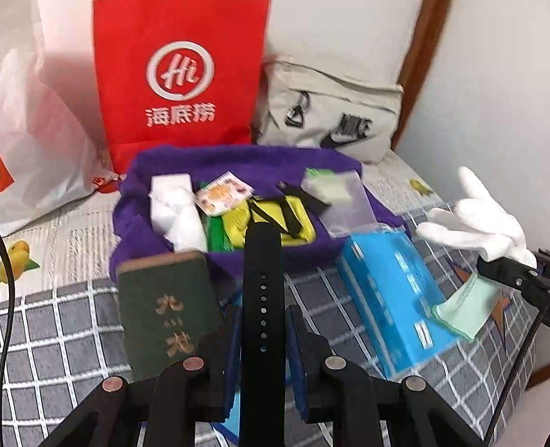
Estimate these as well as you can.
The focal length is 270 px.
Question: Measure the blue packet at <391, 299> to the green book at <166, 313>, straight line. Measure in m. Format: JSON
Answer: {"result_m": 0.204}

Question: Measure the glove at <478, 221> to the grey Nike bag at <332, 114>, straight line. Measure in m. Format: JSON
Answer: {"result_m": 0.342}

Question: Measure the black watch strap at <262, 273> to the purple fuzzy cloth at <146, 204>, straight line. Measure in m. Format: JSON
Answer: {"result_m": 0.214}

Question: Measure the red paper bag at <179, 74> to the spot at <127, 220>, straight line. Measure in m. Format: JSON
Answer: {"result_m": 0.200}

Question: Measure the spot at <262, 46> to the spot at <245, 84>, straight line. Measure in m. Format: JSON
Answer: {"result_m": 0.061}

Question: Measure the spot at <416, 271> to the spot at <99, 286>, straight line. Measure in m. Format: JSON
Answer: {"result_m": 0.335}

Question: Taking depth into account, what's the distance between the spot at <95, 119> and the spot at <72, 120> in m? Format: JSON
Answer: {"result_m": 0.144}

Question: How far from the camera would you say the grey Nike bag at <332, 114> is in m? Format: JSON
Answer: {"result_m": 0.429}

